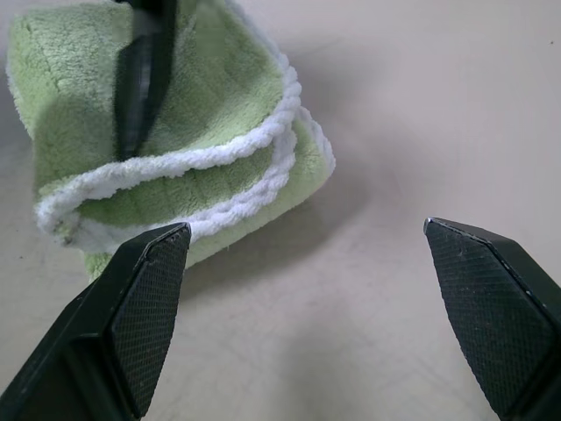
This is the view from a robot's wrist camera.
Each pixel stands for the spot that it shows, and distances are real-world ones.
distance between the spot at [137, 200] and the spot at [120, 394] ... 3 inches
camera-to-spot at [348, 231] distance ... 7 inches
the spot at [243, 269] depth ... 6 inches
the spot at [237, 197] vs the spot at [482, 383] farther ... the spot at [237, 197]
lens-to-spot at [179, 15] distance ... 6 inches
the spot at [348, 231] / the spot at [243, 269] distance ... 2 inches
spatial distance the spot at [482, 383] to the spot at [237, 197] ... 4 inches
